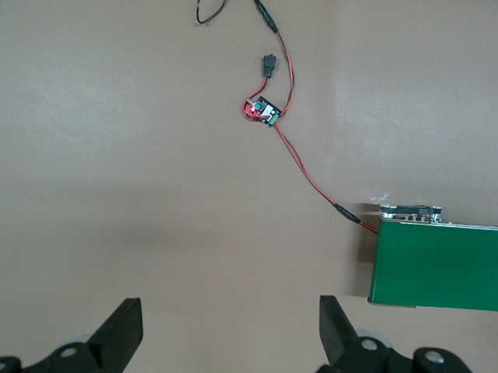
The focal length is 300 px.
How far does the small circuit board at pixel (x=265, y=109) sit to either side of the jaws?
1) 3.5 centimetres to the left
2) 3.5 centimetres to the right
2
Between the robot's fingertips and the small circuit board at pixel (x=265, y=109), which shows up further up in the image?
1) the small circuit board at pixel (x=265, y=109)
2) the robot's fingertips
1
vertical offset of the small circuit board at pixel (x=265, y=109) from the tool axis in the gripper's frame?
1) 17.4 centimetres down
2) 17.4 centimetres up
2
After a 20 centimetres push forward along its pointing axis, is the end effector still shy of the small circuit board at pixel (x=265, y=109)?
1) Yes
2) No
1
